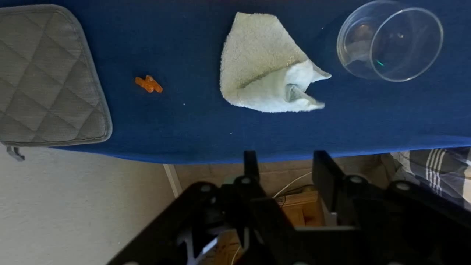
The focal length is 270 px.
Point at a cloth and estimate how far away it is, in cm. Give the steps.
Pixel: (264, 58)
Endpoints: (222, 53), (330, 77)
Size in pixels = √((330 - 222)² + (77 - 53)²) = 111 px
Real size ≈ 15.7 cm
Distance = focal length × real size / size in pixels = 270 × 15.7 / 111 = 38.2 cm
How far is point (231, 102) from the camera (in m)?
0.403
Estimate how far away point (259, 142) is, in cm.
44.0
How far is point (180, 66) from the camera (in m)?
0.392
